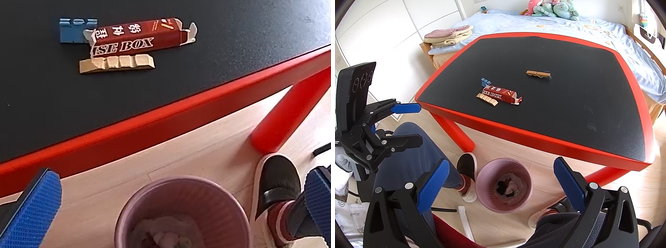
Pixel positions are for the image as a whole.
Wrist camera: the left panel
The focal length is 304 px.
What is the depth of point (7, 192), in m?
0.191
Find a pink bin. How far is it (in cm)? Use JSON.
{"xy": [183, 240], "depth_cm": 56.9}
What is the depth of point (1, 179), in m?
0.175
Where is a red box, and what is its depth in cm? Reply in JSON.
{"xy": [138, 36], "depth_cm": 24.1}
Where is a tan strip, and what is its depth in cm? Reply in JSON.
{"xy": [116, 64], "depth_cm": 23.3}
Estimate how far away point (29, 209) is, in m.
0.083
